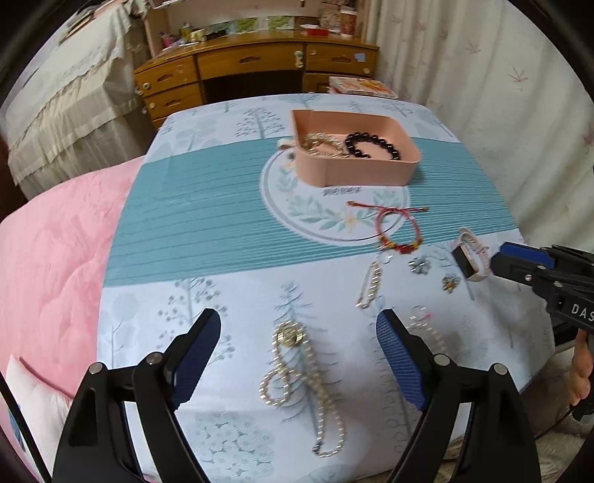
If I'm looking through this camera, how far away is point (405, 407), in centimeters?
It's roughly 16.4 centimeters from the lens.
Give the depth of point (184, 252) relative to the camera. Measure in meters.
About 0.242 meters.
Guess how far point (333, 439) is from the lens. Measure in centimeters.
About 15.3 centimeters.
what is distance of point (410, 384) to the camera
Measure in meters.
Point (410, 384) sits about 0.069 meters away.
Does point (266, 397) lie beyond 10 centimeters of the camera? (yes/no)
Yes.
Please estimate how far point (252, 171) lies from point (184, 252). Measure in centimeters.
About 14.6 centimeters, straight-line.
